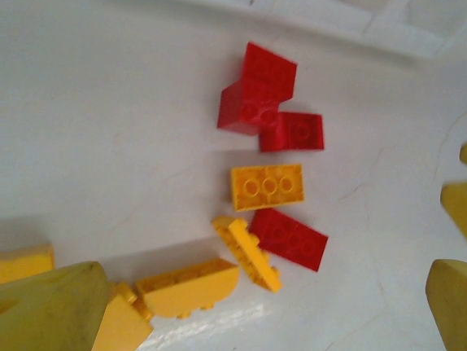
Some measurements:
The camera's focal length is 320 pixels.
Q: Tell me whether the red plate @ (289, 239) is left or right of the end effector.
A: For the red plate @ (289, 239), it's right.
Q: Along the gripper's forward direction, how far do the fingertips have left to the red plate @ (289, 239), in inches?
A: Looks like 5.2in.
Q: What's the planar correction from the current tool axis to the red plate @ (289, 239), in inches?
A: The gripper should go 0.8in right and 3.8in down.
